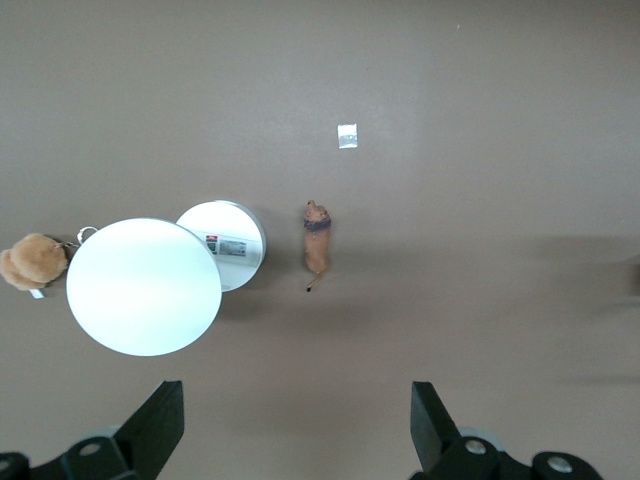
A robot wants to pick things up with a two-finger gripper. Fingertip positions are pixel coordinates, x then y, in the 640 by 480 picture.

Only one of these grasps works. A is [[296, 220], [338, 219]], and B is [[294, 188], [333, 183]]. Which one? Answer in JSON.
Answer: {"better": "A", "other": "misses"}

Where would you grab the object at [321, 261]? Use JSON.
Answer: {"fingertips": [[288, 226], [344, 232]]}

